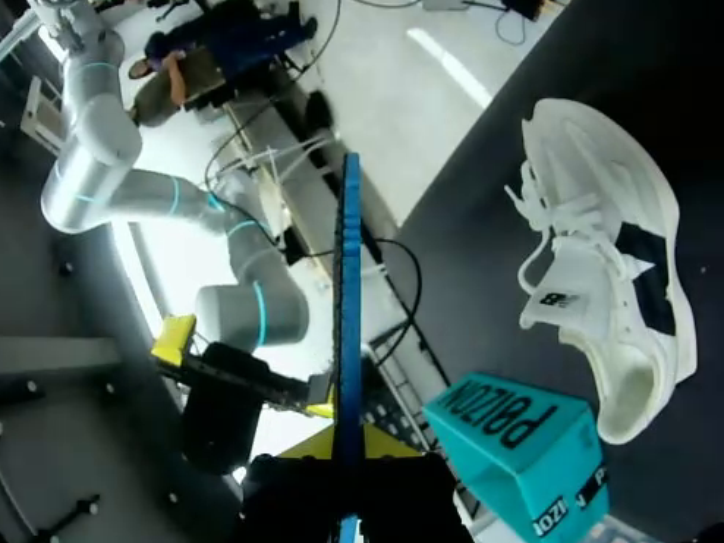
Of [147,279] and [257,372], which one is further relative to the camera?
[147,279]

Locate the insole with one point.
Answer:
(349, 317)

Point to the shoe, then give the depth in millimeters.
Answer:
(608,286), 154 millimeters

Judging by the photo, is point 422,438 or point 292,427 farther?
point 292,427

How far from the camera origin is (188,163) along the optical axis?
3.287 m

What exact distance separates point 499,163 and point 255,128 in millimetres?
3799

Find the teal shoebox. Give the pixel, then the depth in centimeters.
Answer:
[519,455], 32.7 centimeters

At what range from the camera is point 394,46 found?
135.2 centimetres

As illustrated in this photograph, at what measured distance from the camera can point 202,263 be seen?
3.107 m

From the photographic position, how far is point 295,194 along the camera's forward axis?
133.22 inches

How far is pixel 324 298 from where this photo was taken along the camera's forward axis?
10.389ft

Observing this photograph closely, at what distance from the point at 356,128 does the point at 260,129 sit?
1700 mm

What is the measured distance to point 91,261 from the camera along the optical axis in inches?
100.41

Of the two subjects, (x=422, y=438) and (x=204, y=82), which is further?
(x=422, y=438)

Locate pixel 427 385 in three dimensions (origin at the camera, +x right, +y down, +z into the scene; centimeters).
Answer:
(73.0, 123.5, 319.4)

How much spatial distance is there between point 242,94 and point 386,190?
2.674 m

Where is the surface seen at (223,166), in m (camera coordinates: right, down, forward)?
(-1.643, -1.310, 3.338)

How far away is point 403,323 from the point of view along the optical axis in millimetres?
3238

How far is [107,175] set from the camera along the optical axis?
300 millimetres

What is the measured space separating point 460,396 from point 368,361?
86.37 inches
